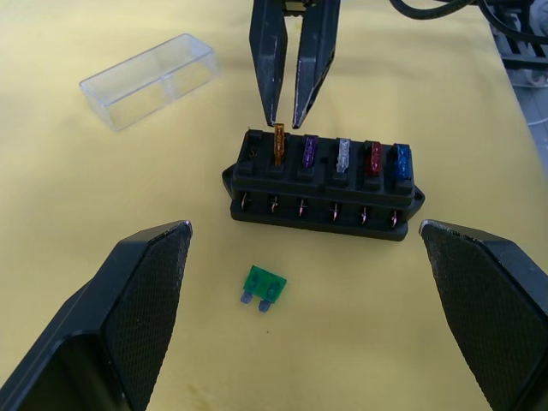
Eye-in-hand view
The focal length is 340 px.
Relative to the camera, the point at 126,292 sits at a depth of 2.4 inches.
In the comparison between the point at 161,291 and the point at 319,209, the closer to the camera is the point at 161,291.
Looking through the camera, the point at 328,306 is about 6.5 inches away.
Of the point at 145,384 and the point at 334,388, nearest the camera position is the point at 145,384.
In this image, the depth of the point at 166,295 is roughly 3.2 inches.
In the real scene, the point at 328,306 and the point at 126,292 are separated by 4.7 inches, point to point.
